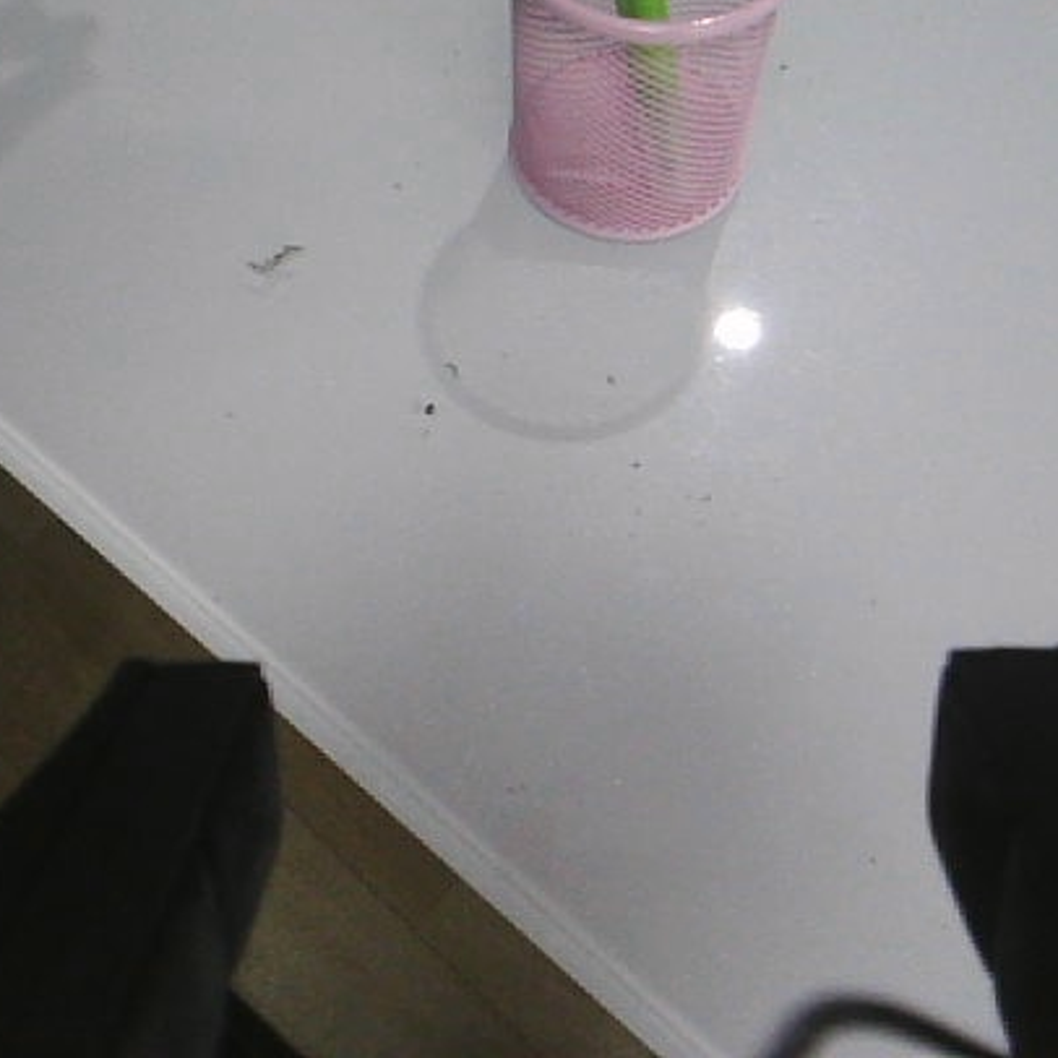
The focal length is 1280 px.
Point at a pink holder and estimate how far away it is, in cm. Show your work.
Location: (629, 108)
Opposite edges: (515, 37), (775, 16)
Size in the image = sqrt((775 - 515)**2 + (37 - 16)**2) = 261 px
Physical size ~ 7.3 cm
Depth = focal length * physical size / size in the image = 1280 * 7.3 / 261 = 35.8 cm
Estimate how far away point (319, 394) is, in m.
0.394
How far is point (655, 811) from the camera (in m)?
0.340
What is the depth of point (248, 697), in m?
0.098
